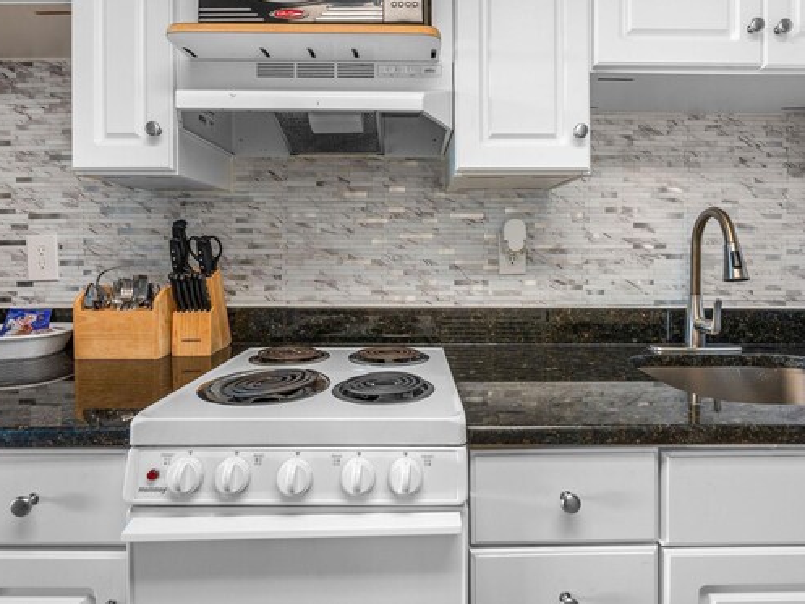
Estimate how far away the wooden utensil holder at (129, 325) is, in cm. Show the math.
Edges: (72, 323), (172, 323)
True size ≈ 25.5 cm
Apparent size = 172 − 72 = 100 px
Focal length ≈ 550 px
Depth = focal length × true size / apparent size = 550 × 25.5 / 100 = 140.2 cm
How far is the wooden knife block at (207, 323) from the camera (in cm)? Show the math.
Edges: (207, 277), (206, 357)
True size ≈ 21.2 cm
Apparent size = √((207 − 206)² + (357 − 277)²) = 80 px
Depth = focal length × true size / apparent size = 550 × 21.2 / 80 = 145.8 cm
